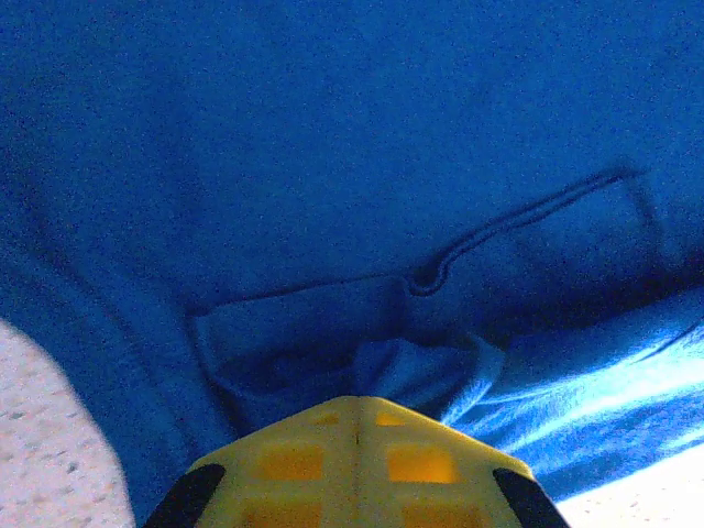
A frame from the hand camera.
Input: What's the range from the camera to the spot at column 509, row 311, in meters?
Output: 0.155m.
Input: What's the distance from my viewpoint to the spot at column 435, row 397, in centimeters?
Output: 14.0cm.
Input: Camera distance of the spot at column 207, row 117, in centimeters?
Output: 12.2cm.
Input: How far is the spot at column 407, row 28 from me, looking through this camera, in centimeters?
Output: 12.5cm.
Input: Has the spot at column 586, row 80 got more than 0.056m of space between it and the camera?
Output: Yes.
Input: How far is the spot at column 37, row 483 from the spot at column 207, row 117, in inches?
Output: 5.4in.
